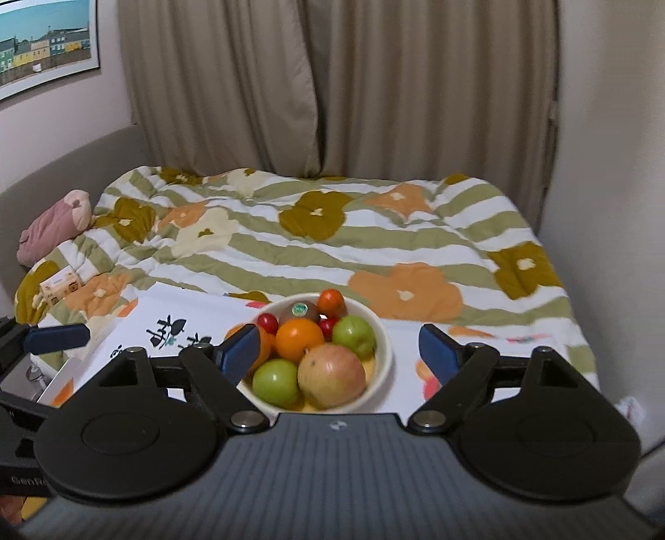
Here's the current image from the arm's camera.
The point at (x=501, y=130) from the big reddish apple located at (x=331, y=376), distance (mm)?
1282 mm
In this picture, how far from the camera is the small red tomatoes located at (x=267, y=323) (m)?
0.390 m
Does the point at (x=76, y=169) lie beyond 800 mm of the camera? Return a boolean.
true
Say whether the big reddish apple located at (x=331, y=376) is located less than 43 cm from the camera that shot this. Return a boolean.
true
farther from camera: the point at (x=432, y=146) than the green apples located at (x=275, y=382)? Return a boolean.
true
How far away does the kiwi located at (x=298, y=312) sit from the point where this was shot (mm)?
399 mm
